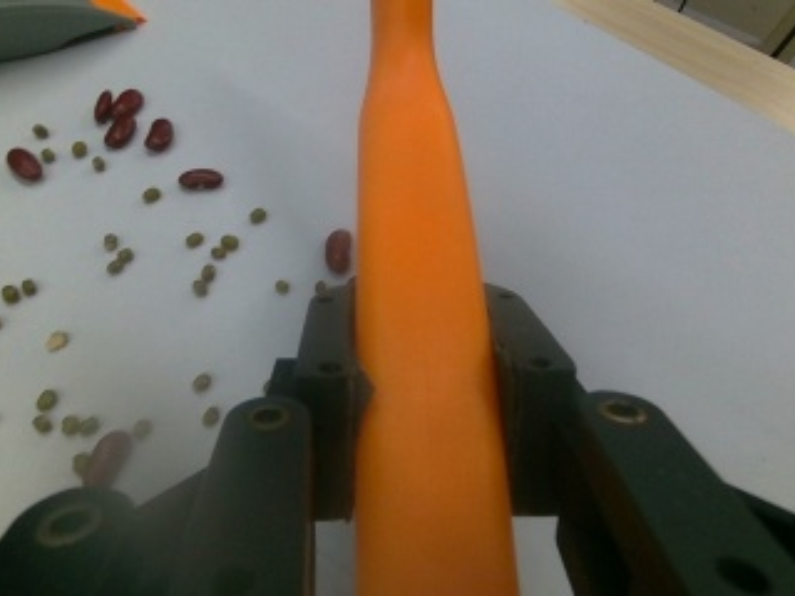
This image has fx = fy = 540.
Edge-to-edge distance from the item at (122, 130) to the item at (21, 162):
2.4 centimeters
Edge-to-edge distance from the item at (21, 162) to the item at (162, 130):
3.5 centimeters
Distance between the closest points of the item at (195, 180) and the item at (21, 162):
4.6 centimeters
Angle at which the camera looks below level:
56 degrees
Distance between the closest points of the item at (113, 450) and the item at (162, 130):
10.5 centimeters
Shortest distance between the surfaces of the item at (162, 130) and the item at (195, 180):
1.8 centimeters
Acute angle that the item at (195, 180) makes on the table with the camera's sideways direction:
6 degrees
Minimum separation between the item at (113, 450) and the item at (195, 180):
8.6 centimeters
